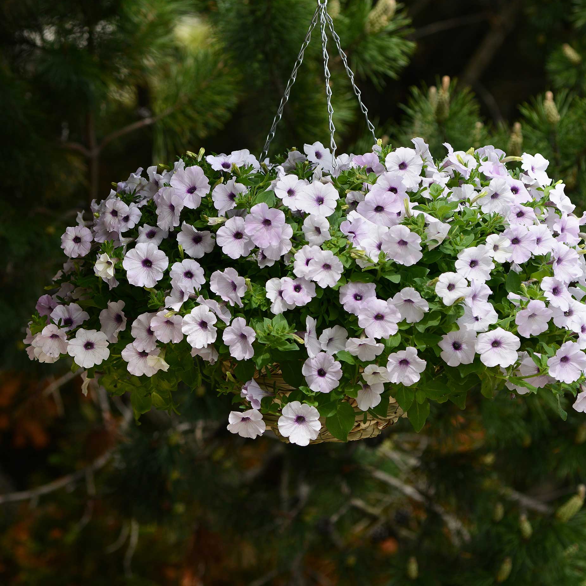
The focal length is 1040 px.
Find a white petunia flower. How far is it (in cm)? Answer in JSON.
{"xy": [299, 423], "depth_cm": 118.5}
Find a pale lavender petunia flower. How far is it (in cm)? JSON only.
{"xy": [144, 265], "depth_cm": 121.9}
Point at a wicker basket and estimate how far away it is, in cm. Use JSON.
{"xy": [362, 417], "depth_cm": 130.0}
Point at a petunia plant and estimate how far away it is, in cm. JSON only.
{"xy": [333, 287], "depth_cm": 118.8}
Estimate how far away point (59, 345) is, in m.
1.235
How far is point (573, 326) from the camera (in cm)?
119.8
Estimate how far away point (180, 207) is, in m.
1.237
